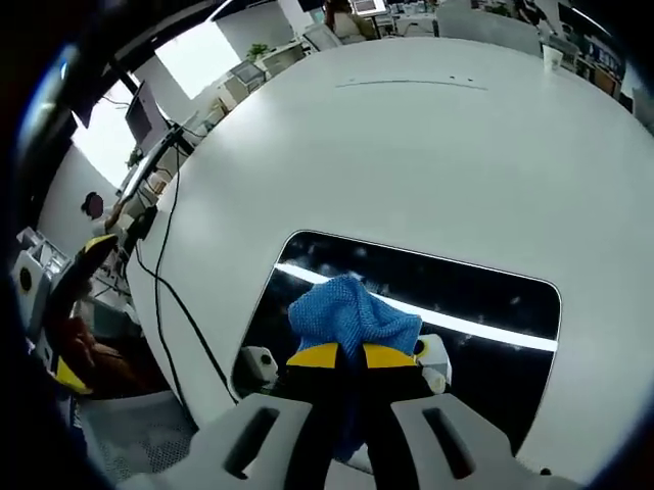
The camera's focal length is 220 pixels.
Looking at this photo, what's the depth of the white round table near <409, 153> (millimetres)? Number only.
198

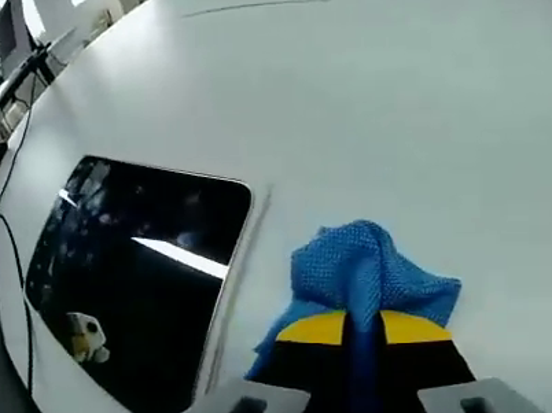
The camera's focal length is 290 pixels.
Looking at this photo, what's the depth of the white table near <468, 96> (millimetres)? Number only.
174

